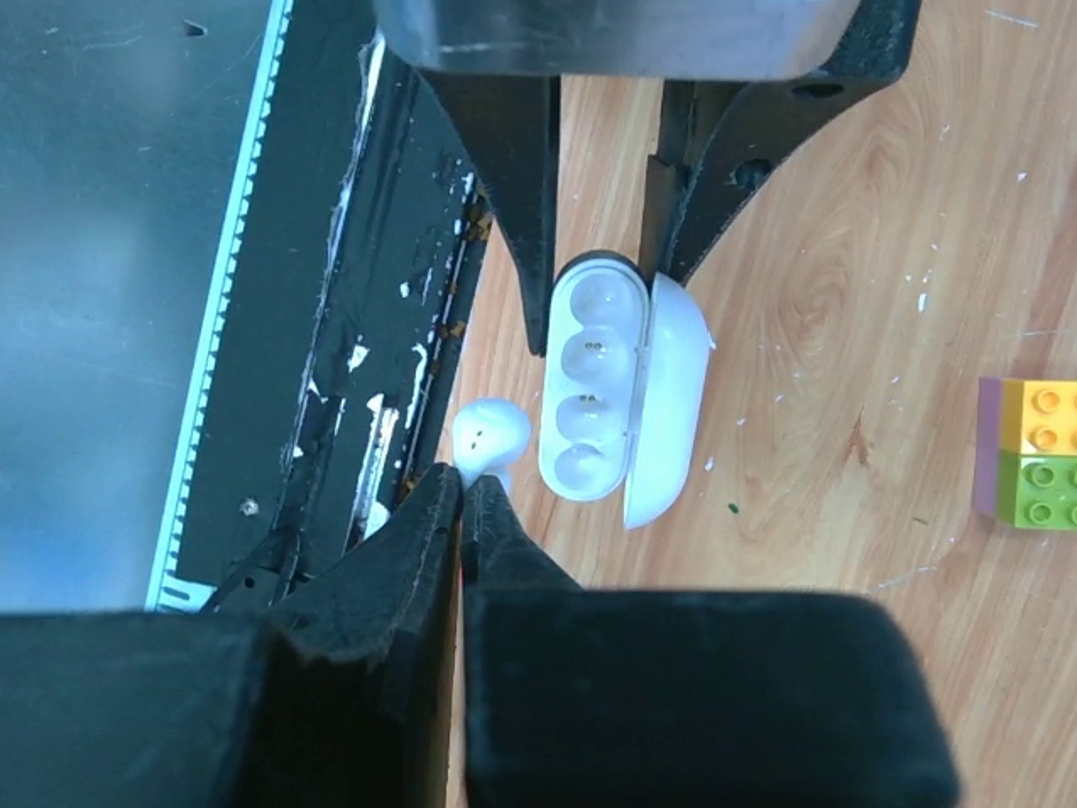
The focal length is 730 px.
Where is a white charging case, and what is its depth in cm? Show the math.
Pixel: (628, 347)
Opposite edges: (602, 498), (639, 276)
Apparent span = √((639 - 602)² + (498 - 276)²) = 225 px
Actual span ≈ 5.9 cm
Distance = focal length · actual span / apparent span = 730 · 5.9 / 225 = 19.1 cm
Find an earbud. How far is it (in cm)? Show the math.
Pixel: (487, 428)
Opposite edges: (451, 437), (525, 449)
Apparent span = √((525 - 451)² + (449 - 437)²) = 75 px
Actual span ≈ 1.5 cm
Distance = focal length · actual span / apparent span = 730 · 1.5 / 75 = 14.6 cm
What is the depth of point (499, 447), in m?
0.144
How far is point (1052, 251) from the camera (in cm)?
33.1
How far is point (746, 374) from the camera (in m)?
0.357
